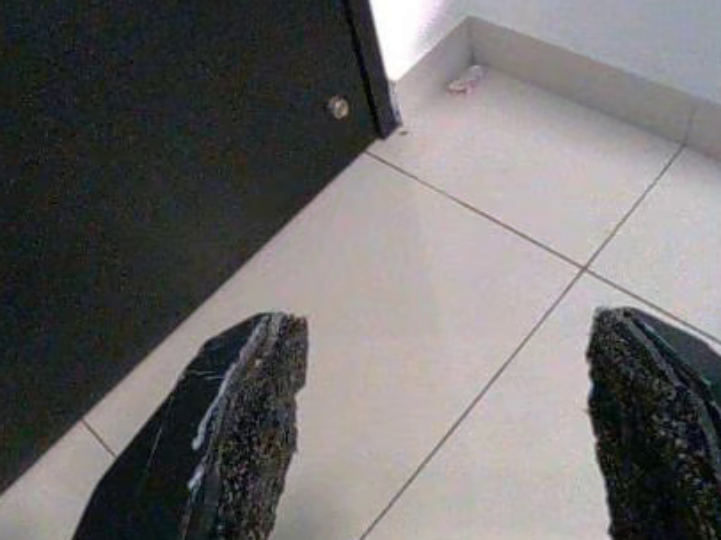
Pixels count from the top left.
Measure the surface at (395,64) to the surface at (498,240), straight line. I need it in inches. 12.7
Measure the surface at (673,428) to the surface at (597,128), straight line. I need it in inches. 42.7
Measure the surface at (366,102) to the surface at (338,64), straight line. I need it in inches. 4.0
Between the surface at (366,102) and the surface at (673,428), which is nearer the lens? surface at (673,428)
Estimate the distance from the camera to the surface at (427,464). I need it in inches. 33.7
More than 80 inches between the camera and the surface at (395,64)? no
Depth estimate for the surface at (498,240), please. I need it in inches. 39.7
At what distance from the camera does the surface at (597,128) appear? I need it in inches. 42.8
